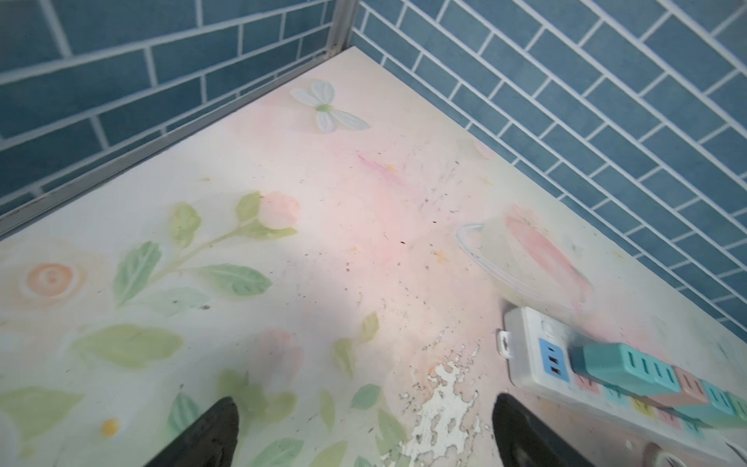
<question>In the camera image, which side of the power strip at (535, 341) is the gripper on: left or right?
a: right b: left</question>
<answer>b</answer>
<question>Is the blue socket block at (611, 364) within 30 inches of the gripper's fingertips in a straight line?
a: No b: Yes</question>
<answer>b</answer>
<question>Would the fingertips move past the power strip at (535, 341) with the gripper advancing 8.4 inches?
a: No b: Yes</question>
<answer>b</answer>
